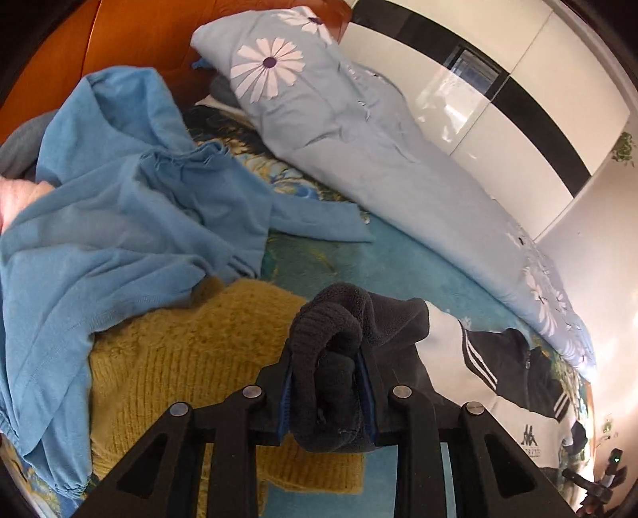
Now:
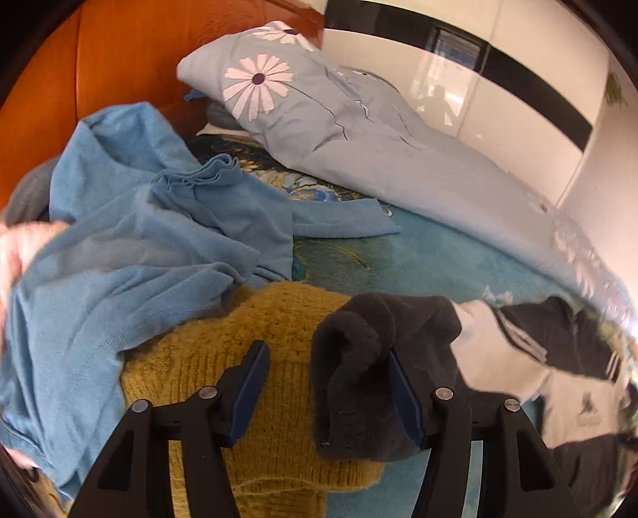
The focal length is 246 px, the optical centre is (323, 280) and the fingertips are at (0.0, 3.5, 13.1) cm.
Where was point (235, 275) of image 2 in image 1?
[207, 270]
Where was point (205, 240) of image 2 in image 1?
[183, 228]
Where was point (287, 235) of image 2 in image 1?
[263, 227]
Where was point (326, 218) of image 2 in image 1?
[303, 216]
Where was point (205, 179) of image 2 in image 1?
[195, 162]
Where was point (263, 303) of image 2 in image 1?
[230, 304]
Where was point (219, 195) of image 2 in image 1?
[205, 179]
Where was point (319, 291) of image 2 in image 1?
[284, 295]
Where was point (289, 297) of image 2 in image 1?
[255, 300]
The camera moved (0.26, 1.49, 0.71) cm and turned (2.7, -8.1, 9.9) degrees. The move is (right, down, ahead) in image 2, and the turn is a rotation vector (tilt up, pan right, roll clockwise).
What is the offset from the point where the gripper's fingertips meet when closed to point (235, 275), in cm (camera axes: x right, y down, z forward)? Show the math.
In image 1: (207, 270)
Lens distortion: small
With the camera's turn undone = (207, 270) rotated by (-2.7, 8.1, -9.9) degrees = (248, 298)
Parallax in y = 298 - 275 = 23 px
Pixels from centre = 298 - 280 = 18 px
Depth = (focal length × move down - pixels from centre × move ahead) / parallax = (246 × 1.49 - 18 × 0.71) / 23 = (366.54 - 12.78) / 23 = 353.76 / 23 = 15.4 cm
Right of the camera ≈ -5.8 cm
Down from the camera ≈ -0.3 cm
Offset = (right, down, depth) - fingertips = (-5.8, -0.3, 15.4) - (0.0, 3.5, 13.1) = (-5.8, -3.8, 2.3) cm
Would the fingertips close on that exact spot? no
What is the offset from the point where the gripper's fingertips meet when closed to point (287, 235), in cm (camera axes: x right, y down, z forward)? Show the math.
In image 1: (263, 227)
Lens distortion: small
With the camera's turn undone = (263, 227) rotated by (-2.7, 8.1, -9.9) degrees = (292, 248)
Parallax in y = 248 - 235 = 13 px
Pixels from centre = 248 - 280 = -32 px
Depth = (focal length × move down - pixels from centre × move ahead) / parallax = (246 × 1.49 - (-32) × 0.71) / 13 = (366.54 - (-22.72)) / 13 = 389.26 / 13 = 29.9 cm
Right of the camera = (x - centre x) × depth / focal length = (287 - 323) × 29.9 / 246 = -4.4 cm
Down from the camera = (y - centre y) × depth / focal length = (235 - 280) × 29.9 / 246 = -5.5 cm
Offset = (right, down, depth) - fingertips = (-4.4, -5.5, 29.9) - (0.0, 3.5, 13.1) = (-4.4, -9.0, 16.8) cm
Would the fingertips close on that exact spot? no
